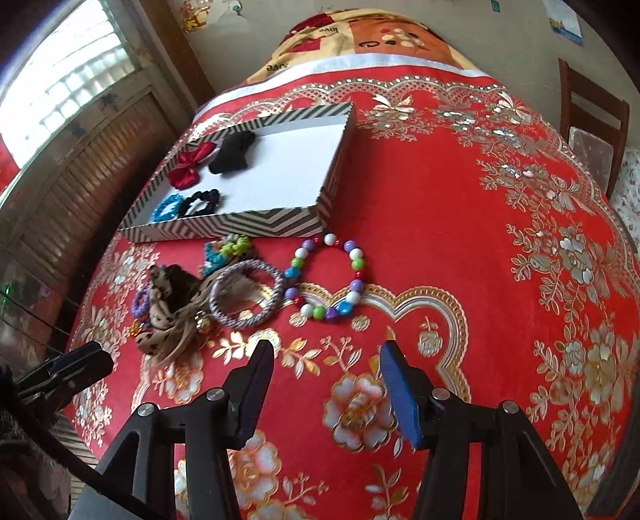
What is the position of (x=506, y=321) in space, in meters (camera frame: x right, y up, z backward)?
(0.128, -0.026, -0.135)

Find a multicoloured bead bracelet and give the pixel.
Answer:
[328,280]

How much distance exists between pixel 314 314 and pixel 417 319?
2.78 inches

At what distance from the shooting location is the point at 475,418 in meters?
0.062

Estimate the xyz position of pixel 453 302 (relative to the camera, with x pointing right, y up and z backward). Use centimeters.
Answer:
(9.0, -1.2, -15.3)

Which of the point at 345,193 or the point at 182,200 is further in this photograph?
the point at 182,200

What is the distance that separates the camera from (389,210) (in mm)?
207

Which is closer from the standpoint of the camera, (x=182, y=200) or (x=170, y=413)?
(x=170, y=413)

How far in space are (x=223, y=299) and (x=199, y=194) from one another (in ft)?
0.591

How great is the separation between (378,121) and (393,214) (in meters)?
0.202

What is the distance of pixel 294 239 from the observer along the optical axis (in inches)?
8.42

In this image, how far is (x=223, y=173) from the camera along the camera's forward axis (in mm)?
318

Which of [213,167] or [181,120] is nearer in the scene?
[213,167]

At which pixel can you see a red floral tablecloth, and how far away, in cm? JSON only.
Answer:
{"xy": [440, 199], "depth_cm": 19.9}

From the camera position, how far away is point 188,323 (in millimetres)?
179

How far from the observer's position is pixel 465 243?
17.2 cm

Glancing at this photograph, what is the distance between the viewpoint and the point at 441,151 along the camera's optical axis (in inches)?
9.25

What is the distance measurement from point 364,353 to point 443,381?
5.5cm

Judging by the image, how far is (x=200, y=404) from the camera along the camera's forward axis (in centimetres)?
6.8
